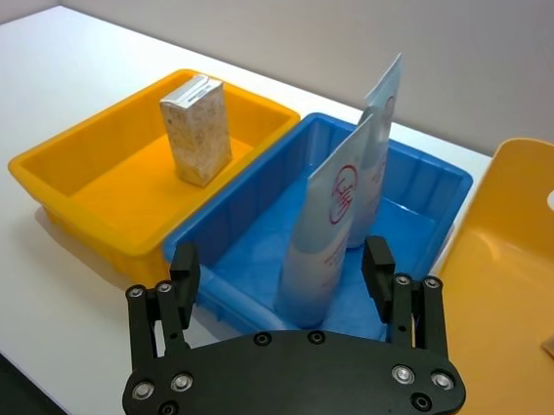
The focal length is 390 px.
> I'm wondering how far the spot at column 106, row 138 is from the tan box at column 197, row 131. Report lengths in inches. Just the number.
4.4
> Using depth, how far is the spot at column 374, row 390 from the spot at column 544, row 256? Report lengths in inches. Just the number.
14.1
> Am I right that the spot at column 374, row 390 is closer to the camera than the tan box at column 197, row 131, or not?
Yes.
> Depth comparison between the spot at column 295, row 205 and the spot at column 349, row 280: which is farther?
spot at column 295, row 205
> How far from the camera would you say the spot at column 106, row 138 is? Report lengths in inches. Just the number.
16.0
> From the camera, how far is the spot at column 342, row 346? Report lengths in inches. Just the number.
4.6
